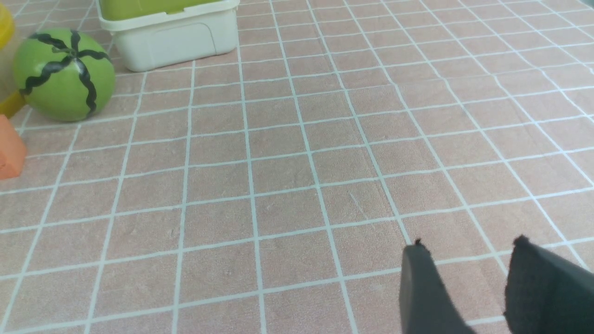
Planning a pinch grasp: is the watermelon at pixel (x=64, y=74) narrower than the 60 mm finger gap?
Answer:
No.
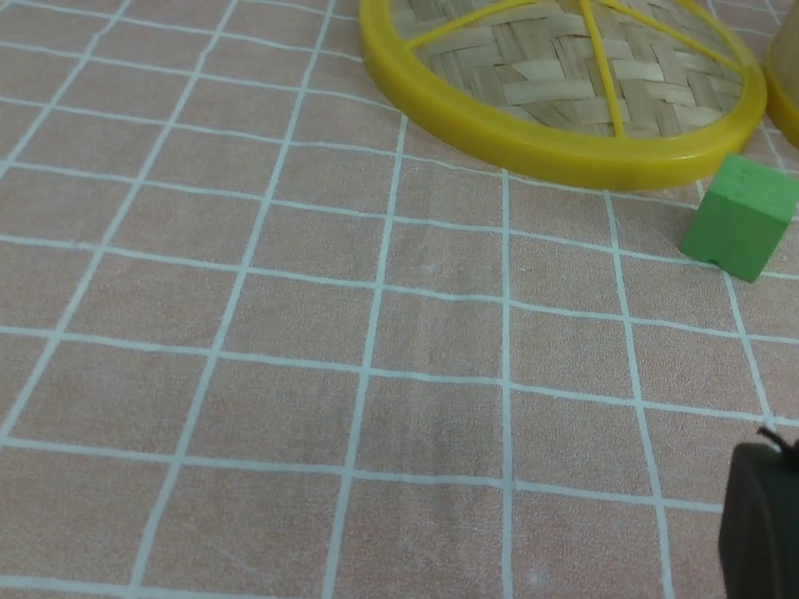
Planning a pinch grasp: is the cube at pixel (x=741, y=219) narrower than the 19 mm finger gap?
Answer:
No.
